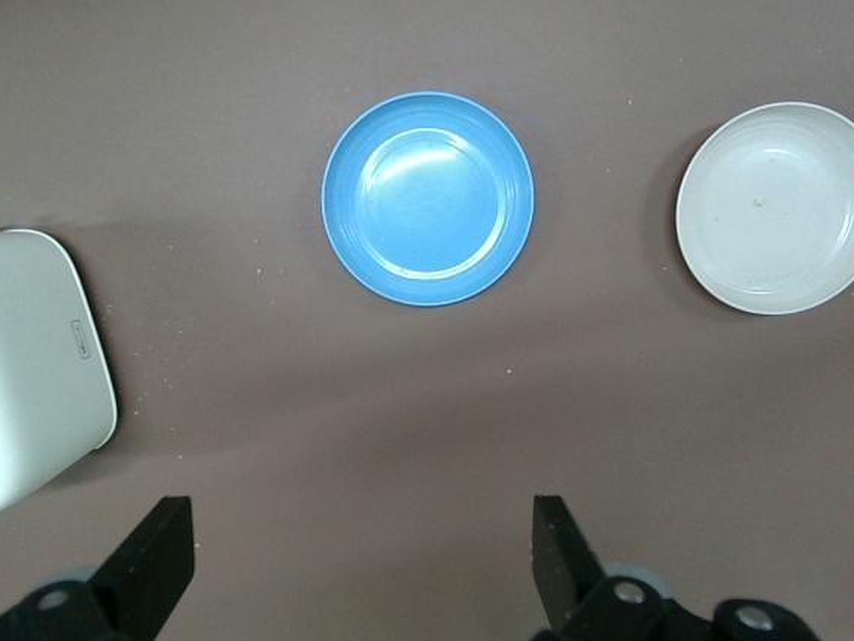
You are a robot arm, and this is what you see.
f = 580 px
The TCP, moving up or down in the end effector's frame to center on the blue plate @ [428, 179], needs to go 133 mm up.
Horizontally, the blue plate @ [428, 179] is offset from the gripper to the right.
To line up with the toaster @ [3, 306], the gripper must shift left.
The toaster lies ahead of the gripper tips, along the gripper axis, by 295 mm.
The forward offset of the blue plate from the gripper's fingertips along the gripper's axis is 405 mm.
